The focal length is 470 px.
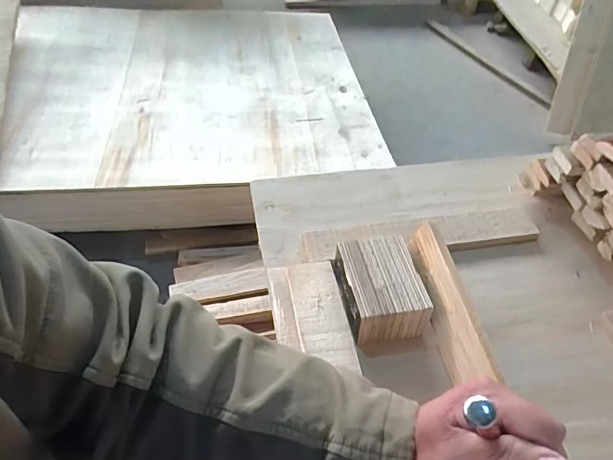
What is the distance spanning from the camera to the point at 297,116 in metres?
1.654

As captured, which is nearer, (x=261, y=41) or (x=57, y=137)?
(x=57, y=137)

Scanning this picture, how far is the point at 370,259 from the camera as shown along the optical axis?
1.972 feet

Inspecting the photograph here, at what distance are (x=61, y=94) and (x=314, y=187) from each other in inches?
44.40

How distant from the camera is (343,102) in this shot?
181.4 cm

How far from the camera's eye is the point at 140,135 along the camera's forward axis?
1426mm

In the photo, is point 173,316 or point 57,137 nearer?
point 173,316

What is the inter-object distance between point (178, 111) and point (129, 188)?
41.5 cm

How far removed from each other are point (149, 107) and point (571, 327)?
55.93 inches

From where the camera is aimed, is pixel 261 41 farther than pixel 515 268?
Yes

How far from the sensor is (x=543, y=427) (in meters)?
0.268

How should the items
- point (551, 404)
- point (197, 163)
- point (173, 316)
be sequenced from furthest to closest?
point (197, 163), point (551, 404), point (173, 316)

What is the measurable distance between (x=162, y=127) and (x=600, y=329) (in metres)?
1.276

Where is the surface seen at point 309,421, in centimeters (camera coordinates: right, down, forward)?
(0.2, 12.6, 31.0)

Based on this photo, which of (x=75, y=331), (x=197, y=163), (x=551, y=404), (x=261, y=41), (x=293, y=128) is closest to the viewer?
(x=75, y=331)

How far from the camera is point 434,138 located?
2110 millimetres

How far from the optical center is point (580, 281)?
2.195 ft

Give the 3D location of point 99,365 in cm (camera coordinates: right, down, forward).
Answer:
(-12.3, 8.1, 27.8)

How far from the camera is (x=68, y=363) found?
274 millimetres

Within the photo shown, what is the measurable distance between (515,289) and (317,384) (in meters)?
0.423

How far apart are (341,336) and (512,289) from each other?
0.267 metres

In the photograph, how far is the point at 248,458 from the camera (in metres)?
0.311

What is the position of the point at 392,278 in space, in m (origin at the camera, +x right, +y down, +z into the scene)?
(0.105, 0.059, 0.575)
